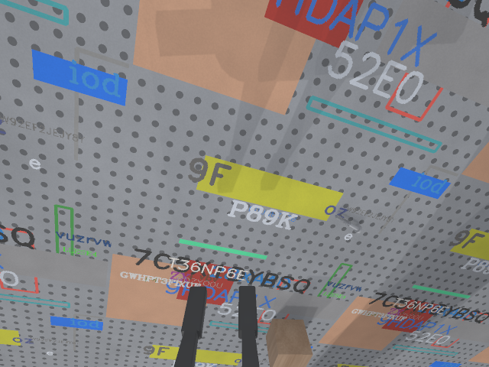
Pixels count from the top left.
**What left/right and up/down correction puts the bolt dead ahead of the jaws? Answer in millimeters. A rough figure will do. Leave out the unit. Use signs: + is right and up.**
[+93, +1]

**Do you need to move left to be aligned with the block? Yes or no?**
no

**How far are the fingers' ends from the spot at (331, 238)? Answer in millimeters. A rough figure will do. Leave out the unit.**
96

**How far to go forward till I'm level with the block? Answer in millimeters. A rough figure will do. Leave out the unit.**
31

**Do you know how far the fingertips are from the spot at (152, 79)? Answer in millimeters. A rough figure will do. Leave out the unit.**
116

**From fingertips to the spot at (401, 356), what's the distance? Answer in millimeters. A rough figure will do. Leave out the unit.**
290

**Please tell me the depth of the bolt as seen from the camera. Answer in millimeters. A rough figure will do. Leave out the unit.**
179

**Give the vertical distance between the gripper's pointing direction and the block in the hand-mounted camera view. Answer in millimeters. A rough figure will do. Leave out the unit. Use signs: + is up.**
-113

